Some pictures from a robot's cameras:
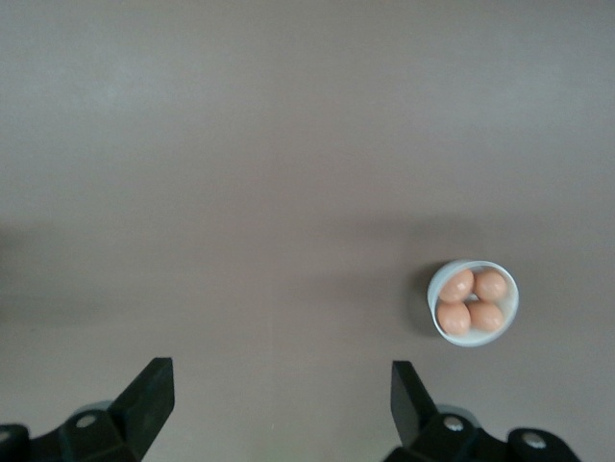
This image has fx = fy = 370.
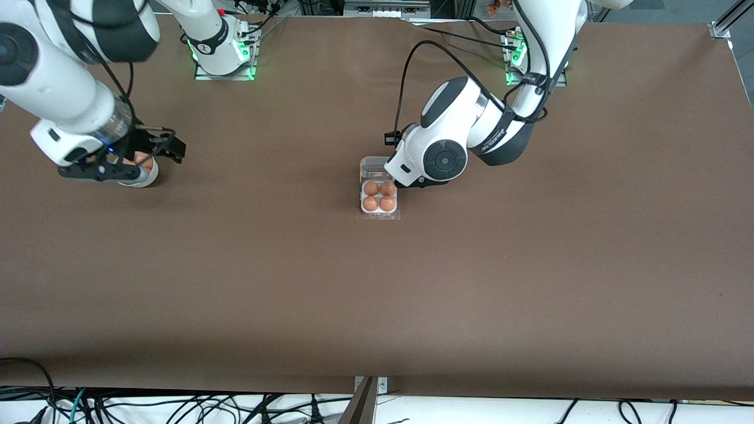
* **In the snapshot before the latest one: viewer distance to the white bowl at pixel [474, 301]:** 20.2 inches
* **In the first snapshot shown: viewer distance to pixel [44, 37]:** 16.3 inches
